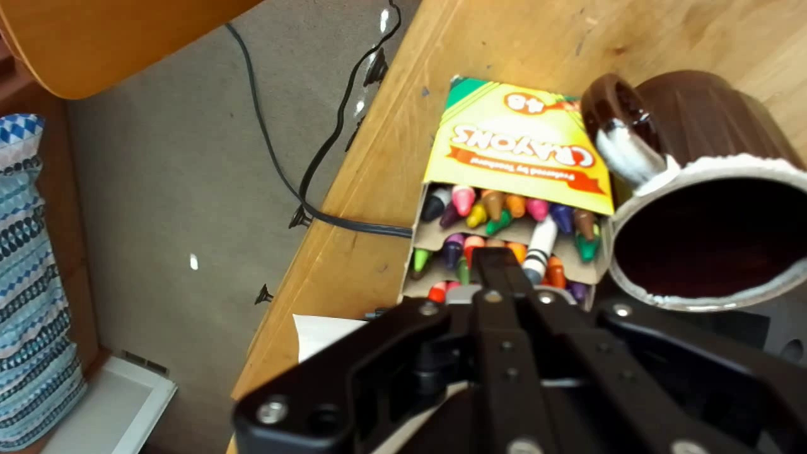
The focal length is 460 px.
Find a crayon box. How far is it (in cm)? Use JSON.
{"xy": [514, 149], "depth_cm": 19.5}
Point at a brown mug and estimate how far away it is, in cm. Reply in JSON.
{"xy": [688, 137], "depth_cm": 16.3}
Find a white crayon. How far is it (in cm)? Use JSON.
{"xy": [545, 234], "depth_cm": 17.8}
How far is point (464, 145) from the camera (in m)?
0.194
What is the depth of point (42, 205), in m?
1.260
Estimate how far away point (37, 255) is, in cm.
138.1
